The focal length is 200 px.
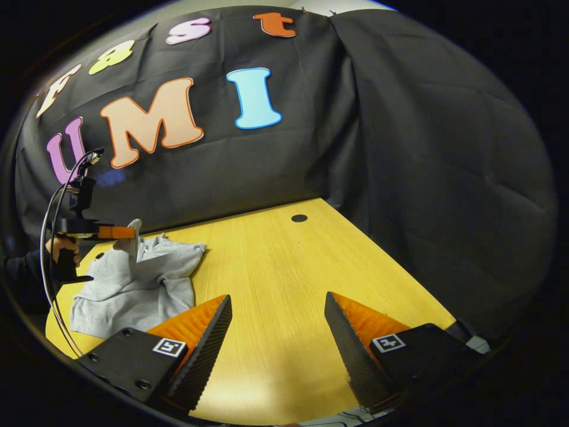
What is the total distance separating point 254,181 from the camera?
0.71 m

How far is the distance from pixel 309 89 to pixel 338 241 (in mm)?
673

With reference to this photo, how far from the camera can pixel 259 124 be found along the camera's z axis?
639mm

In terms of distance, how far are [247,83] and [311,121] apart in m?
0.31

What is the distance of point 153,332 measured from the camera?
0.224 feet

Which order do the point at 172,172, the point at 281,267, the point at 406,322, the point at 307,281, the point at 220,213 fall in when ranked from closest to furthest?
the point at 406,322
the point at 307,281
the point at 281,267
the point at 172,172
the point at 220,213

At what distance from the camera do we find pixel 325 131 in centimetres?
70.0

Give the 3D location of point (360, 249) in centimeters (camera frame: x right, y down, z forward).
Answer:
(19.2, 10.2, 44.1)

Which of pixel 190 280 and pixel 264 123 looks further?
pixel 264 123

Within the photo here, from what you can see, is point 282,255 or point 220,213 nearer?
point 282,255

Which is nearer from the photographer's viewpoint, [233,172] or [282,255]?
[282,255]

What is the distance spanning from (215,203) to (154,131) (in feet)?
1.36

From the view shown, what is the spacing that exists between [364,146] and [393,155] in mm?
165

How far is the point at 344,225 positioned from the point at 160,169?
0.70m

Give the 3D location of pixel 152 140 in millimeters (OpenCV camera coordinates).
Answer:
(-483, -312, 528)

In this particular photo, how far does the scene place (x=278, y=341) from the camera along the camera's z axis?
0.25 metres

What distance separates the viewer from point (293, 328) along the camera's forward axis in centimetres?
26.8

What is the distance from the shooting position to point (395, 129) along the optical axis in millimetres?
561

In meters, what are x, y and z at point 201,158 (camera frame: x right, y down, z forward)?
(-0.304, -0.233, 0.630)

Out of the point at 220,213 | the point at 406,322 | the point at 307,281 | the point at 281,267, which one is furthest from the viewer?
the point at 220,213

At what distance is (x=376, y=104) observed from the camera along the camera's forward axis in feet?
1.92

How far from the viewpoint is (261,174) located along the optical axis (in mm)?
710

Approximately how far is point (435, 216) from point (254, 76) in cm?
90.7
